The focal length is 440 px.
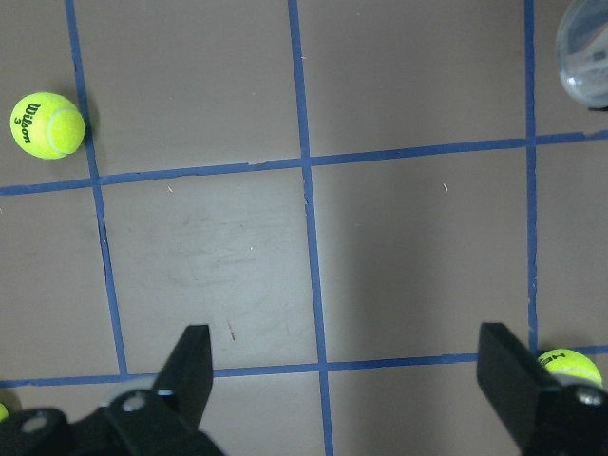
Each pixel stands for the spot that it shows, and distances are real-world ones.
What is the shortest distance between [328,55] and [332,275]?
24.3 cm

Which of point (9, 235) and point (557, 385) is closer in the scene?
point (557, 385)

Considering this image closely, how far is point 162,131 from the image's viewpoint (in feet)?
1.639

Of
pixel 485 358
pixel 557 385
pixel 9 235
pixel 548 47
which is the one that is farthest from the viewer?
pixel 9 235

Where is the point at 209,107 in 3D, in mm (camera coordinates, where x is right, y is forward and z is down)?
(-109, 494, -137)

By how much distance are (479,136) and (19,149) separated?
52.2 cm

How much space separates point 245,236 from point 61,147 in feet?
0.706

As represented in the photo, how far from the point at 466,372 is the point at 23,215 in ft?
1.793

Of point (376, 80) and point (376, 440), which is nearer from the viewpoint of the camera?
point (376, 80)

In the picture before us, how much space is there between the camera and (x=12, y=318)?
531mm

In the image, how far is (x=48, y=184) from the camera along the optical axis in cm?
51.2

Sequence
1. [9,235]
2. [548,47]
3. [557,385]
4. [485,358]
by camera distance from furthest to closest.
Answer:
[9,235], [548,47], [485,358], [557,385]

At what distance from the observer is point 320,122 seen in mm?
488

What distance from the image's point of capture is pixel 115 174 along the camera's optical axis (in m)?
0.507

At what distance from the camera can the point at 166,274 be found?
1.695ft

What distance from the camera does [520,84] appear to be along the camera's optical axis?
473mm

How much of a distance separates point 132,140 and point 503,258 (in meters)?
0.437

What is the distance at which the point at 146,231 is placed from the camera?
20.17 inches

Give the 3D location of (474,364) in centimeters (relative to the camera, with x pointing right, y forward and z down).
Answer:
(19.1, 50.0, 15.3)

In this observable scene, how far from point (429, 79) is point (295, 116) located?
0.151 metres

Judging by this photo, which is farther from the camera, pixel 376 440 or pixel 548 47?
pixel 376 440

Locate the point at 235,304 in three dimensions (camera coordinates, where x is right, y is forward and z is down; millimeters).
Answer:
(-84, 516, 88)

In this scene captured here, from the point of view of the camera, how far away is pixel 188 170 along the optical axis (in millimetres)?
500
